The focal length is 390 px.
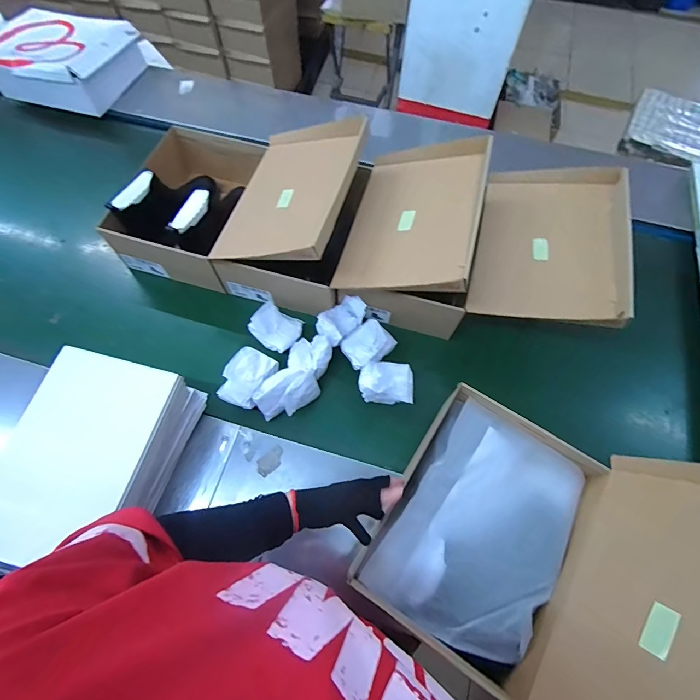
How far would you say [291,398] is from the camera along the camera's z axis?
0.704 meters

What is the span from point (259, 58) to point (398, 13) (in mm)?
773

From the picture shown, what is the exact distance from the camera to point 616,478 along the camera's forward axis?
54.8 cm

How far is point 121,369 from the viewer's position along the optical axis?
0.671 meters

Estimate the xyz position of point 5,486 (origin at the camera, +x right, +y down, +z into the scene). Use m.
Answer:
(-0.531, 0.211, 0.594)

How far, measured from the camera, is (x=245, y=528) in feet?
1.538

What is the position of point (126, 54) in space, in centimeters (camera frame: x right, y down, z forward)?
(-64.8, -85.4, 111.4)

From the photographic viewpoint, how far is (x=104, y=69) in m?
1.094

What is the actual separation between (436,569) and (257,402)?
40.1 cm

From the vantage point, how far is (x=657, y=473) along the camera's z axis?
509 mm

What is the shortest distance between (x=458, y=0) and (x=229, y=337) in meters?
1.535

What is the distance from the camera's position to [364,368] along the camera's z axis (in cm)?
72.1

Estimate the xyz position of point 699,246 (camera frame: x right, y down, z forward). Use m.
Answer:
(0.848, -0.251, 0.933)

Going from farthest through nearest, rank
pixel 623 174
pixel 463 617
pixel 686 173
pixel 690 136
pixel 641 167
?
1. pixel 690 136
2. pixel 641 167
3. pixel 686 173
4. pixel 623 174
5. pixel 463 617

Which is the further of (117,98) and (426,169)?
(117,98)

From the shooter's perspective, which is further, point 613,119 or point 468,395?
point 613,119

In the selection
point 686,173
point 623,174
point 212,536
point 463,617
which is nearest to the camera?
point 212,536

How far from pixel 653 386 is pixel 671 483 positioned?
0.427 metres

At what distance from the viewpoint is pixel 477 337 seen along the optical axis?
2.758ft

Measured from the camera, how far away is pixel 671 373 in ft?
2.703

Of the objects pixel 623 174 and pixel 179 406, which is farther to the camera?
pixel 623 174

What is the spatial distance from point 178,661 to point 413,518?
0.420 meters

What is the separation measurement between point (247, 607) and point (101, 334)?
0.811 metres
